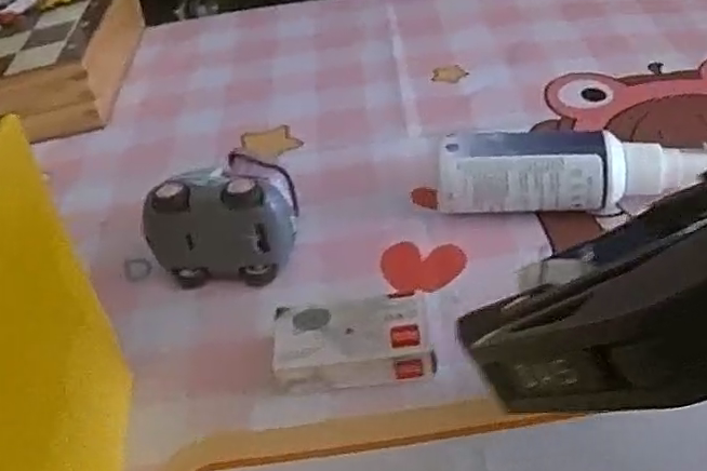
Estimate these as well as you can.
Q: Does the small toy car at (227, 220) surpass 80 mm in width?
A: No
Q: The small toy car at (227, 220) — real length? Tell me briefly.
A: 61 mm, roughly.
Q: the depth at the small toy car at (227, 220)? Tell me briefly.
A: Approximately 299 mm.
